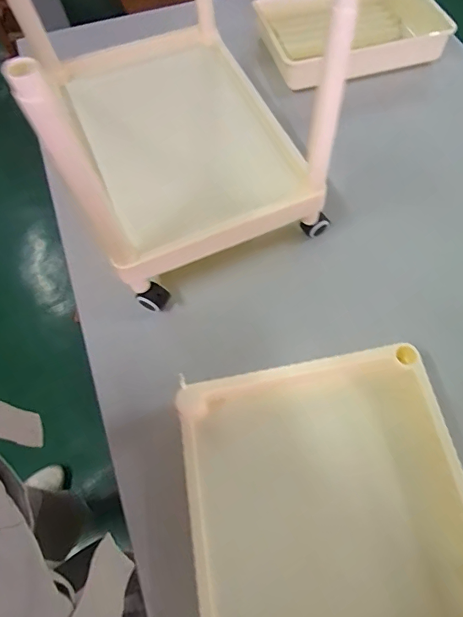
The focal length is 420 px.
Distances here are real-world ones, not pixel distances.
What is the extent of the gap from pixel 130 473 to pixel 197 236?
0.355m

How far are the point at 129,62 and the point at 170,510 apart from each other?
76.7 centimetres

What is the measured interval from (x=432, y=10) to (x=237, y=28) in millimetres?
509

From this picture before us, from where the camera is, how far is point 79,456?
4.385 ft

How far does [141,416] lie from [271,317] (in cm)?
26.8

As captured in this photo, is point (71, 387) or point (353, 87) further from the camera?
point (71, 387)

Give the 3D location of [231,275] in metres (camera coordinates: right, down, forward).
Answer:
(0.004, -0.058, 0.717)

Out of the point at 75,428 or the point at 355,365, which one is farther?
the point at 75,428

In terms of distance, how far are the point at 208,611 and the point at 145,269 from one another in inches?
16.52

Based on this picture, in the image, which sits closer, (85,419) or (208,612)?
(208,612)

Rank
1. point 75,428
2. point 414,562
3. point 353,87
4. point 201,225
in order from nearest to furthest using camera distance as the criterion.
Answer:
point 414,562, point 201,225, point 353,87, point 75,428

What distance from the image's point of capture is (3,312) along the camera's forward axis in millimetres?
1628

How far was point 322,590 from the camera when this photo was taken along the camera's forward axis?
19.70 inches

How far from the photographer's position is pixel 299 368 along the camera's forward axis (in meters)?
0.566

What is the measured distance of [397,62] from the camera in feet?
2.825

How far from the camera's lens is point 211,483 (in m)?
0.556

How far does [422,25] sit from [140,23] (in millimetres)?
706

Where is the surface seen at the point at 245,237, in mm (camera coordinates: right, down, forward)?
(24, -109, 633)

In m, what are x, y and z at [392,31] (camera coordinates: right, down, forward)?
(0.380, -0.653, 0.914)

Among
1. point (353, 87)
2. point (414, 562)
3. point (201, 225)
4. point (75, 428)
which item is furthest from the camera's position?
point (75, 428)

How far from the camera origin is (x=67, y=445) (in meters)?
1.318

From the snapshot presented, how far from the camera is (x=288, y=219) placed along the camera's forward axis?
0.632 metres

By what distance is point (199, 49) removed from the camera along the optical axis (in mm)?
786
